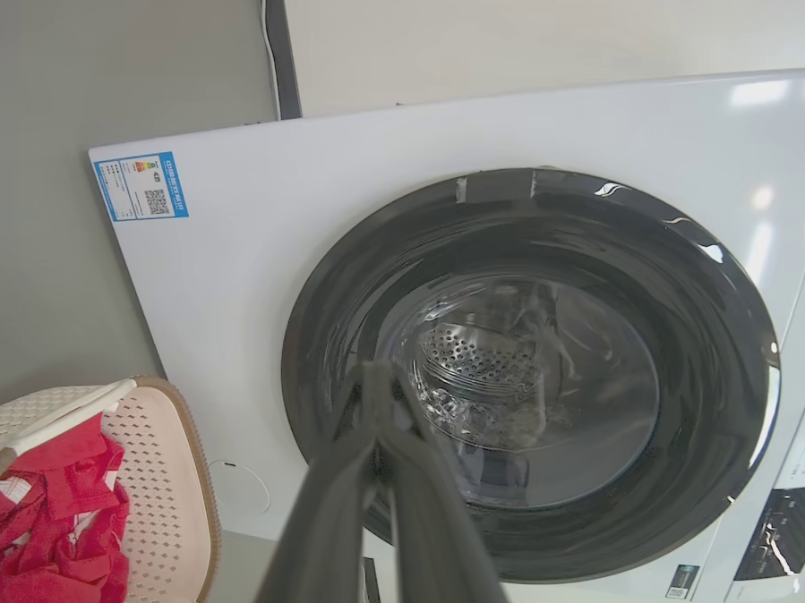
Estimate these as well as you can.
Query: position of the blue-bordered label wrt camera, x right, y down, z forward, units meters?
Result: (-0.268, -0.178, 0.468)
